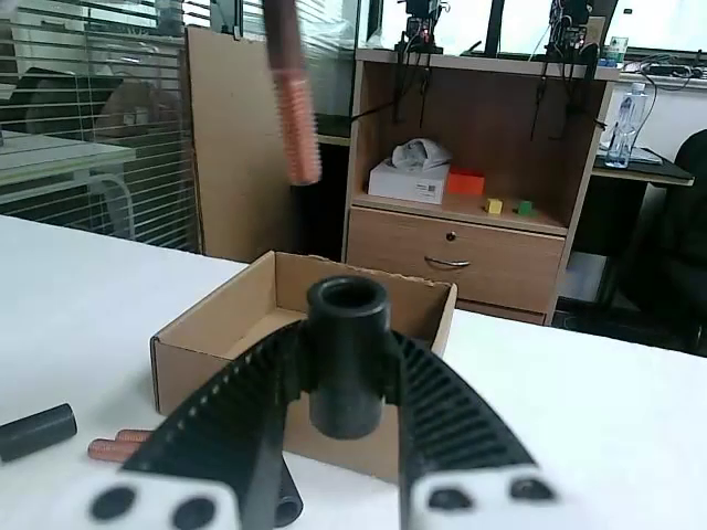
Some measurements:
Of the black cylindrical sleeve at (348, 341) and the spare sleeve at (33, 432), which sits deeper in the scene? The spare sleeve
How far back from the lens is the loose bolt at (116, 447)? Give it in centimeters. Roughly 25.8 cm
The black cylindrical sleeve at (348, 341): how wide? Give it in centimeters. Roughly 1.8 cm
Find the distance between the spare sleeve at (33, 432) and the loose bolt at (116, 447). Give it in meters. Roughly 0.043 m
